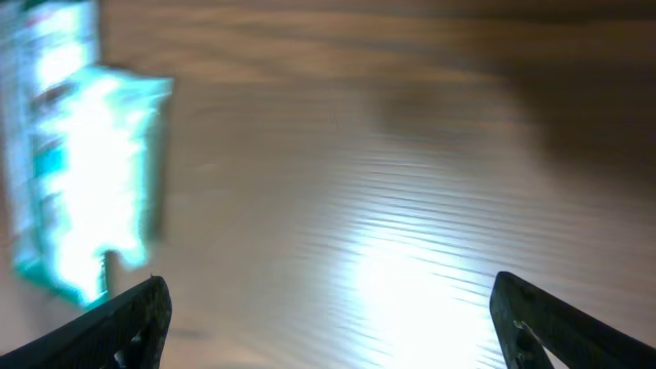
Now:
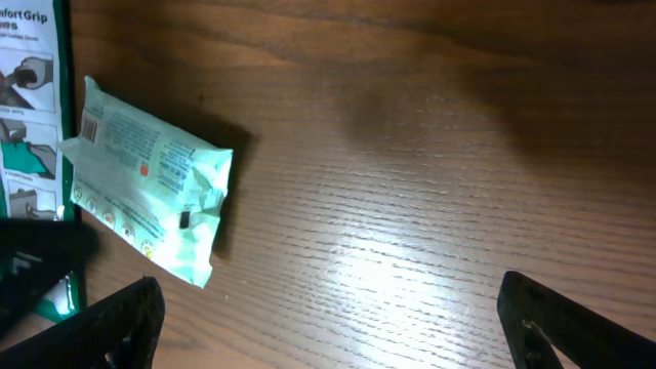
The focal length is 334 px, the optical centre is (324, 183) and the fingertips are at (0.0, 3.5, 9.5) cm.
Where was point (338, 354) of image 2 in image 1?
[334, 352]
